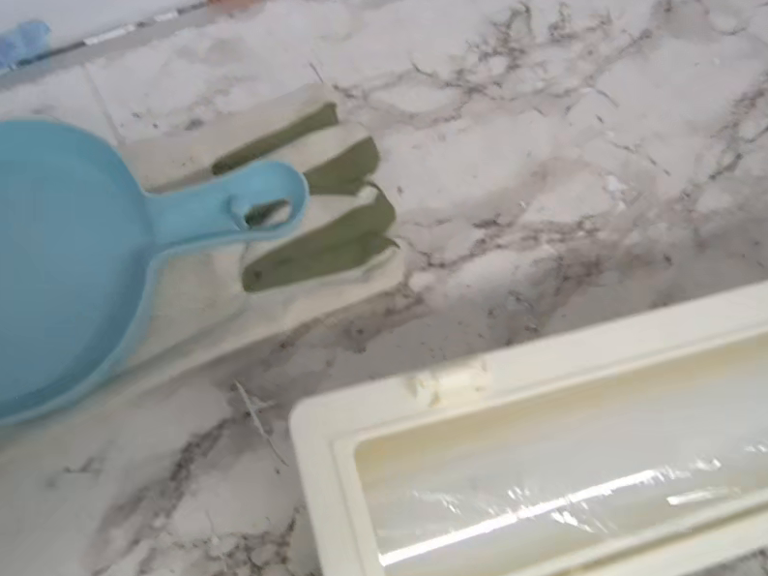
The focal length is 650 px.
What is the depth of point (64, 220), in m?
0.331
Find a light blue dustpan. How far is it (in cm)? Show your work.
Pixel: (28, 239)
Edge pixels: (91, 390), (96, 137)
Apparent size = sqrt((96 - 91)^2 + (390 - 137)^2) = 253 px
True size ≈ 12.4 cm
Distance from the camera = focal length * true size / apparent size = 650 * 12.4 / 253 = 31.9 cm
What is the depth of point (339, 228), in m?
0.345
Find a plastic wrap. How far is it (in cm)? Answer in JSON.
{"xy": [582, 466], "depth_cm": 23.9}
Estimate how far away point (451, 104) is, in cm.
40.4
